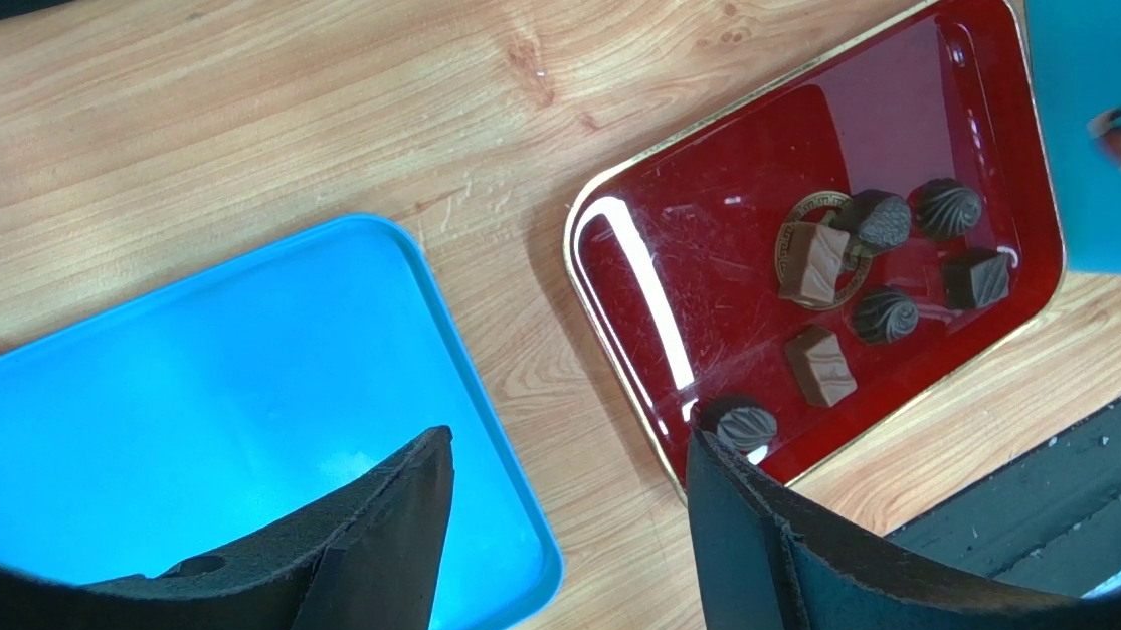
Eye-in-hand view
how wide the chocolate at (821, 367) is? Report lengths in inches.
1.0 in.

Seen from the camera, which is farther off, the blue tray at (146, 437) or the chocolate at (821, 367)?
The chocolate.

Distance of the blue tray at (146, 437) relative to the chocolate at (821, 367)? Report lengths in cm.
28.0 cm.

